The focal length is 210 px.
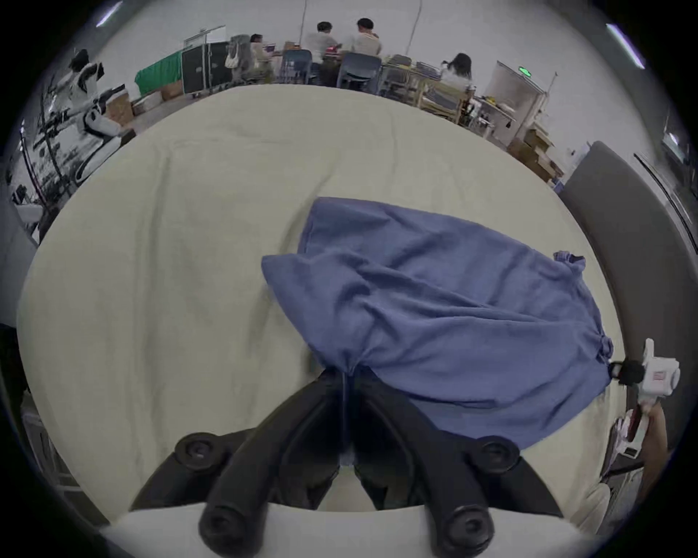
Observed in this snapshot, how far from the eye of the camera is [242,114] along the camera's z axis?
1.311ft

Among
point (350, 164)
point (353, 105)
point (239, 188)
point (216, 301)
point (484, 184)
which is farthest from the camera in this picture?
point (353, 105)

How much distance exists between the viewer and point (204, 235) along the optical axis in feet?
0.62

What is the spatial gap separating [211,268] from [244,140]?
29.8cm

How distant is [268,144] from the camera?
30.3 cm

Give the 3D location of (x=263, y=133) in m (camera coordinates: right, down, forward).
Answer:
(-0.175, -0.300, 0.330)

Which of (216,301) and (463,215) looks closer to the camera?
(216,301)

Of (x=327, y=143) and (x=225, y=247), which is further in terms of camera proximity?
(x=327, y=143)

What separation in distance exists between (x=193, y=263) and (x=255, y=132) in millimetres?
332

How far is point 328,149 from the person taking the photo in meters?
0.32

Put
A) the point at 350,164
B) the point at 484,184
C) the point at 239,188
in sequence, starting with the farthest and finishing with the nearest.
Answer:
1. the point at 484,184
2. the point at 350,164
3. the point at 239,188

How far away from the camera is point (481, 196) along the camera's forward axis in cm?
34.0

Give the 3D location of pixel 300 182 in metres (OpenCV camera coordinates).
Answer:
(-0.066, -0.131, 0.253)

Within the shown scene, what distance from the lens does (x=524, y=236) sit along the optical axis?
309 millimetres

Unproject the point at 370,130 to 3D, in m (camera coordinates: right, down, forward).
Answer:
(0.051, -0.356, 0.407)

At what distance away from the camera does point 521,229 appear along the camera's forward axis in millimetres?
318

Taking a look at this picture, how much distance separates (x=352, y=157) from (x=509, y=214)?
34.2cm

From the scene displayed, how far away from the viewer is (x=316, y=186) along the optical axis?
25.4 centimetres

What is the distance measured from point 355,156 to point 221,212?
0.24 metres

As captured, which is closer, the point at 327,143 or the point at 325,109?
the point at 327,143

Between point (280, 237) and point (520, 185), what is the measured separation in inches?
29.84

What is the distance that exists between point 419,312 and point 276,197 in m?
0.21

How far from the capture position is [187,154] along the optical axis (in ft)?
0.89
